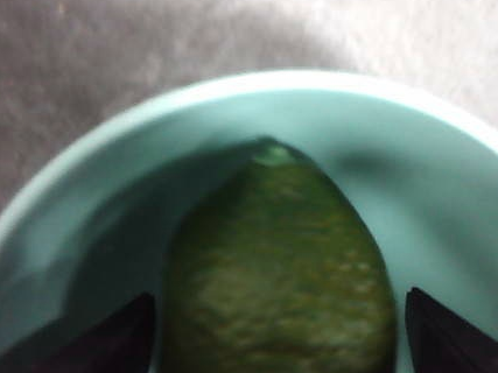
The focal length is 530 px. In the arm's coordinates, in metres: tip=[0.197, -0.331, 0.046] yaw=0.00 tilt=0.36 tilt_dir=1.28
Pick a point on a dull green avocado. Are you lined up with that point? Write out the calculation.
Dull green avocado: at (274, 307)
Where the gripper would land: (287, 306)
Gap right in the image: about -0.006 m
Gap up in the image: about 0.007 m
Image right, in the arm's axes = (cos(yaw), sin(yaw)) = (cos(0.00), sin(0.00)) = (1.000, 0.000)
Image up, in the arm's axes = (-sin(yaw), cos(yaw)) = (0.000, 1.000)
Move = gap right * image right + gap up * image up = -0.006 * (1.000, 0.000) + 0.007 * (0.000, 1.000) = (-0.006, 0.007) m
New position = tip + move = (0.197, -0.331) + (-0.006, 0.007) = (0.191, -0.324) m
Distance to move = sqrt((-0.006)^2 + 0.007^2) = 0.009 m
Lined up (within 0.02 m)? 0.009 < 0.02, so yes
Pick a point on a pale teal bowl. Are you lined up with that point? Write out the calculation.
Pale teal bowl: at (484, 226)
Where the gripper would land: (287, 306)
Gap right in the image: about 0.041 m
Gap up in the image: about 0.019 m
Image right, in the arm's axes = (cos(yaw), sin(yaw)) = (cos(0.00), sin(0.00)) = (1.000, 0.000)
Image up, in the arm's axes = (-sin(yaw), cos(yaw)) = (0.000, 1.000)
Move = gap right * image right + gap up * image up = 0.041 * (1.000, 0.000) + 0.019 * (0.000, 1.000) = (0.041, 0.019) m
New position = tip + move = (0.197, -0.331) + (0.041, 0.019) = (0.238, -0.312) m
Distance to move = sqrt(0.041^2 + 0.019^2) = 0.045 m
Lined up (within 0.02 m)? 0.045 >= 0.02, so no
